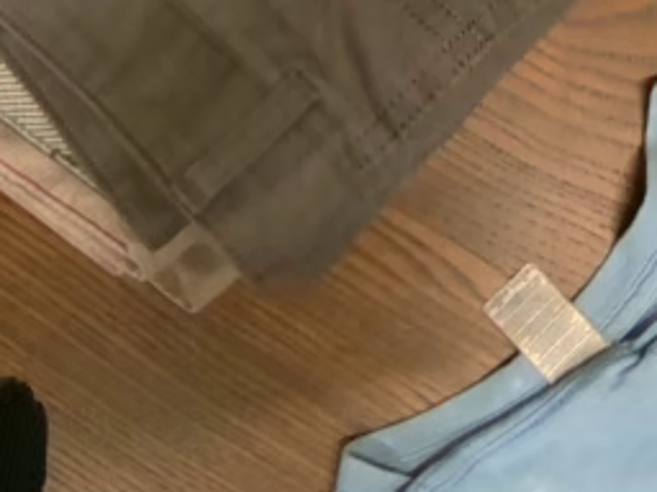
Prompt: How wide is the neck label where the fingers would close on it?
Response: A grasp on the neck label requires a jaw opening of about 27 millimetres.

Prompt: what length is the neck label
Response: Tip to tip, the neck label measures about 41 millimetres.

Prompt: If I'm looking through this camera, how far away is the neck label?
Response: In camera coordinates, the neck label has a depth of 320 millimetres.

